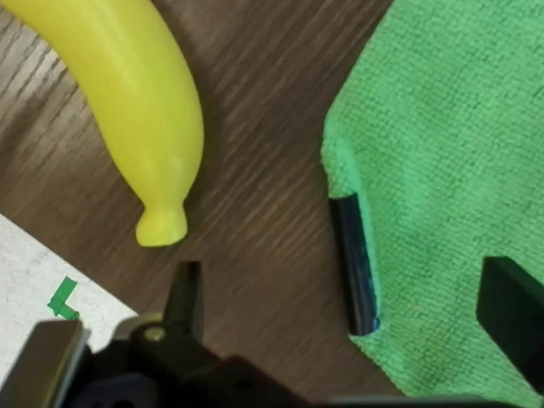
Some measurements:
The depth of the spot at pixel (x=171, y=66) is 6.0 inches.
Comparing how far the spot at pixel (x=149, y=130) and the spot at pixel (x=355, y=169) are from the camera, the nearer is the spot at pixel (x=149, y=130).
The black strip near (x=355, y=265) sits 7.0 inches from the camera.
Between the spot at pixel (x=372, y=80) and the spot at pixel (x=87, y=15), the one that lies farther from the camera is the spot at pixel (x=372, y=80).
